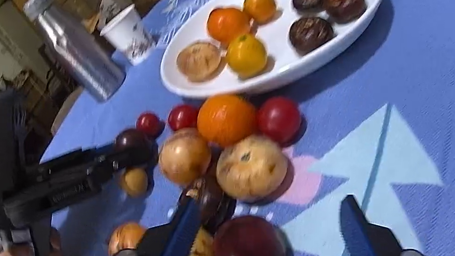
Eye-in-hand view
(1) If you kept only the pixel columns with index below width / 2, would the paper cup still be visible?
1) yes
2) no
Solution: 1
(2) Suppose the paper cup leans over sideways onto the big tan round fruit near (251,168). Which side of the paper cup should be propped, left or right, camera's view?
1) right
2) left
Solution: 1
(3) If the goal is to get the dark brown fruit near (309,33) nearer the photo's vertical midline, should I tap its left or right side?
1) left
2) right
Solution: 2
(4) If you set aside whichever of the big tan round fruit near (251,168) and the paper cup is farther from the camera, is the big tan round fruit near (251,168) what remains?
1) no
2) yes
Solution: 2
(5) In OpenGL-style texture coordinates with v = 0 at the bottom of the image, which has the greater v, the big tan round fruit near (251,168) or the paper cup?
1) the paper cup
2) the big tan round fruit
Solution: 1
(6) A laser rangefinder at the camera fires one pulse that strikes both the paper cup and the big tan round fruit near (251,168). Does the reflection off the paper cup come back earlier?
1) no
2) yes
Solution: 1
